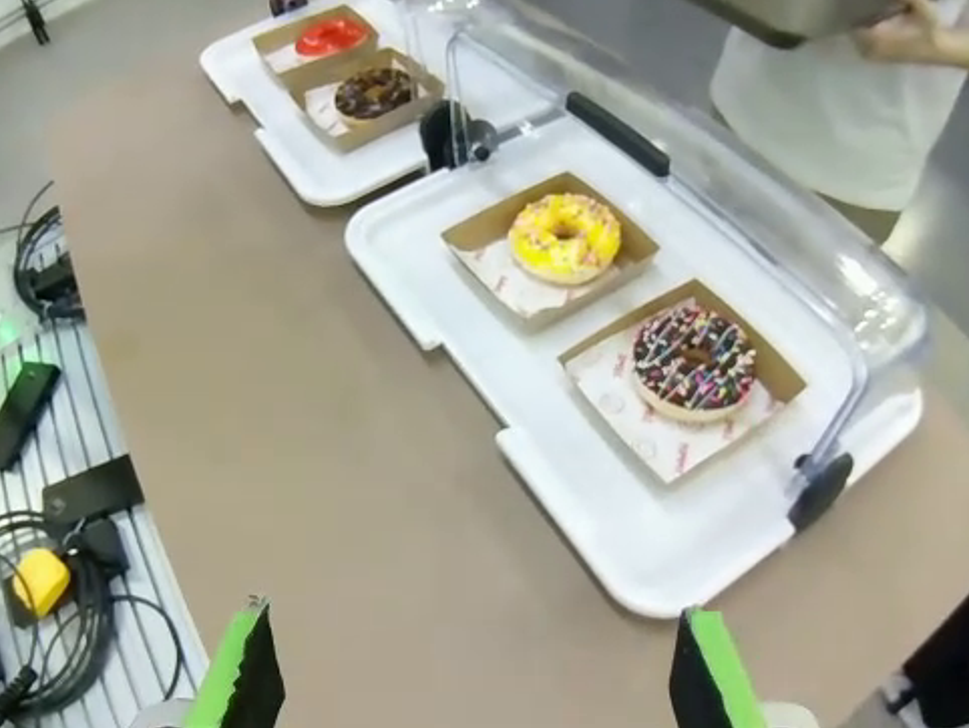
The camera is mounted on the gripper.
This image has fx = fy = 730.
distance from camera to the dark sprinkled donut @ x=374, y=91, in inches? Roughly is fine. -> about 30 inches
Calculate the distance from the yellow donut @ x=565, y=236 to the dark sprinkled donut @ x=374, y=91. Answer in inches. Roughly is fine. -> about 12 inches
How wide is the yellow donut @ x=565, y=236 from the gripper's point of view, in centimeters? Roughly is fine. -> about 9 centimeters
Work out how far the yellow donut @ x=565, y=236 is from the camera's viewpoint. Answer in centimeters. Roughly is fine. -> about 62 centimeters
